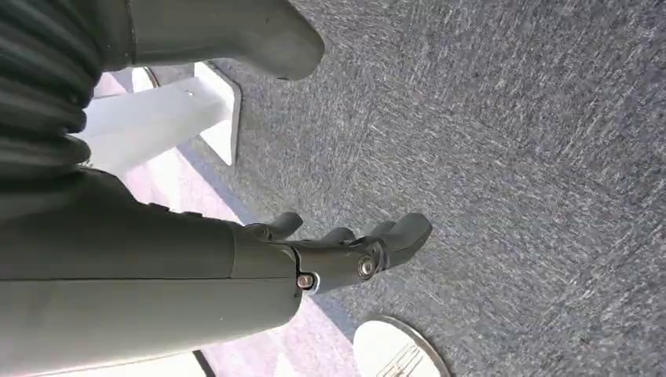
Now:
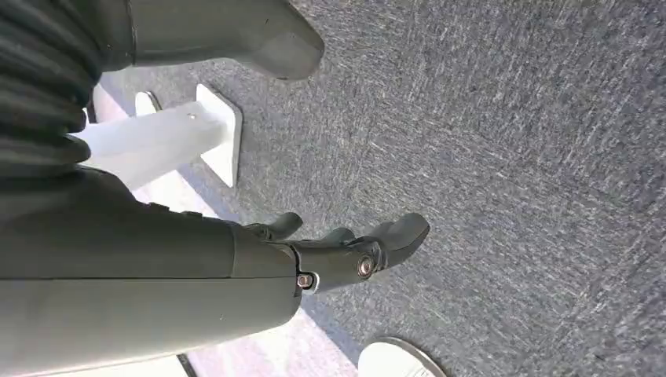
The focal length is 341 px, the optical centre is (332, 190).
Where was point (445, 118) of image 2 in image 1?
[446, 103]
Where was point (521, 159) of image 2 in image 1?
[520, 147]
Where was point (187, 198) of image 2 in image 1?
[186, 175]
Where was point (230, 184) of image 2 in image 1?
[229, 163]
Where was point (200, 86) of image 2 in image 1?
[198, 63]
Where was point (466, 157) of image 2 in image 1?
[466, 144]
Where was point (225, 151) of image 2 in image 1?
[224, 129]
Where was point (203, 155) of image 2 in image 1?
[202, 133]
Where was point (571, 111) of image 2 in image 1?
[573, 101]
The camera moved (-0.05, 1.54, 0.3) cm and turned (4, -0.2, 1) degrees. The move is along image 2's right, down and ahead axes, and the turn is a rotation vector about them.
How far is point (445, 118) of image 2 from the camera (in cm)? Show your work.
In image 1: (446, 103)
Lens distortion: small
Without the rotation = (446, 103) rotated by (-4, 0.2, -1) degrees = (444, 126)
Shift in y = 126 - 118 = 8 px, too small to triangulate
Estimated depth ≈ 62.3 cm
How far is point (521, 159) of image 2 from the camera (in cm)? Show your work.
In image 1: (520, 147)
Lens distortion: small
Without the rotation = (520, 147) rotated by (-4, 0.2, -1) degrees = (520, 168)
Shift in y = 168 - 159 = 9 px, too small to triangulate
Estimated depth ≈ 55.3 cm
